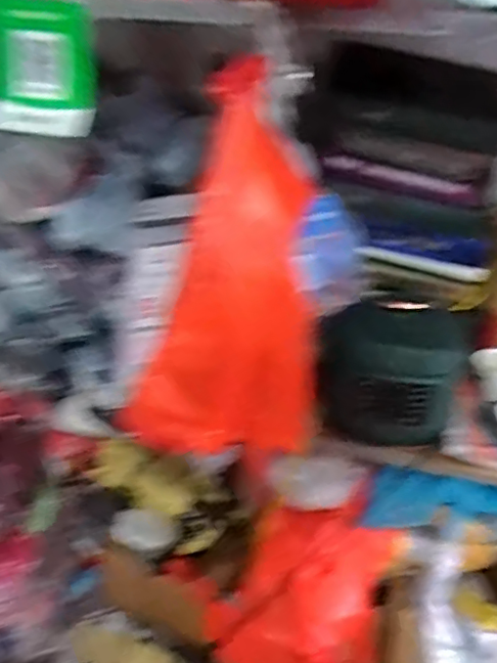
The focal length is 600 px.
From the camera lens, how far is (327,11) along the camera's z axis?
2.368ft

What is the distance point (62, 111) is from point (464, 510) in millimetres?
946

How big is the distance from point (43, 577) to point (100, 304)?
718 millimetres

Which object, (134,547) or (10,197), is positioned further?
(134,547)

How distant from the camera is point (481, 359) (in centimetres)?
113.9

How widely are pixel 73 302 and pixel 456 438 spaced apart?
73.6 cm

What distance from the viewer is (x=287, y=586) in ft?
3.518

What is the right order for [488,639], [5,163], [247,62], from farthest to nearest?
[5,163] > [488,639] > [247,62]

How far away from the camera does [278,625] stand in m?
1.080

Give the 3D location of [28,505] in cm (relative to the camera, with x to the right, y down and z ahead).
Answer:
(-51.7, 41.1, 143.2)

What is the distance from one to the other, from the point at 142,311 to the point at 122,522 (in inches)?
19.48

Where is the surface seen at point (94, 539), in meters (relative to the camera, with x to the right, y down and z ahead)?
(-0.342, 0.464, 1.348)

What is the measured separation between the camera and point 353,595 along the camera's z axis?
110.6 centimetres

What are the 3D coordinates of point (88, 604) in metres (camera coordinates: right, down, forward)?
(-0.357, 0.610, 1.350)

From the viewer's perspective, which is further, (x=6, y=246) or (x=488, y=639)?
(x=6, y=246)

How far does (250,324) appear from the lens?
75.1cm

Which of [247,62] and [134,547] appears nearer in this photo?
[247,62]

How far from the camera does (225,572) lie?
1167 mm

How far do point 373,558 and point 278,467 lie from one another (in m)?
0.248

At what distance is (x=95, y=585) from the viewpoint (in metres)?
1.361

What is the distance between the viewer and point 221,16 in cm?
82.3

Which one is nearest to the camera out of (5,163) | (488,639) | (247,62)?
(247,62)

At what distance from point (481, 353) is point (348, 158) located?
45.2 centimetres
